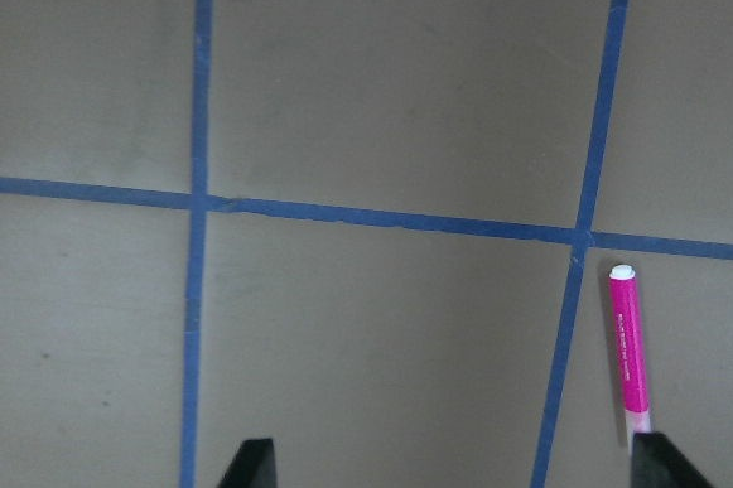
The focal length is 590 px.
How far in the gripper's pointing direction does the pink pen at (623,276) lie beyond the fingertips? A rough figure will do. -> 21 centimeters
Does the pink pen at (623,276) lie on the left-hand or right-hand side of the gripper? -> right
